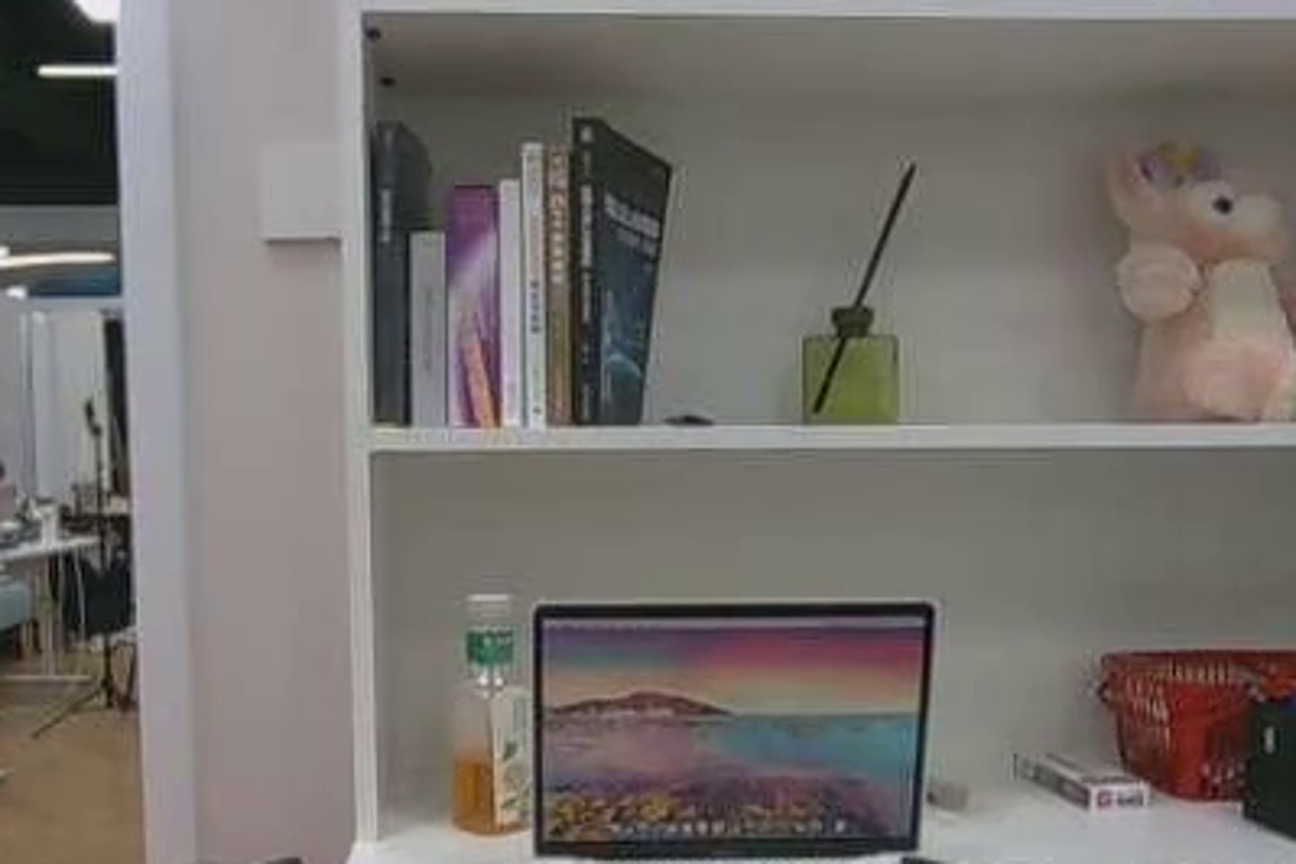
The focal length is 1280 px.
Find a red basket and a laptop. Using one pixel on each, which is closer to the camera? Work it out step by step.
Red basket: at (1177, 703), depth ≈ 115.7 cm
Laptop: at (722, 748), depth ≈ 97.1 cm
Depths: 97.1 < 115.7
Closer to the camera: laptop
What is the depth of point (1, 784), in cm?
410.8
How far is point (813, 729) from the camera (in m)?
0.968
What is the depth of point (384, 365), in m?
1.090
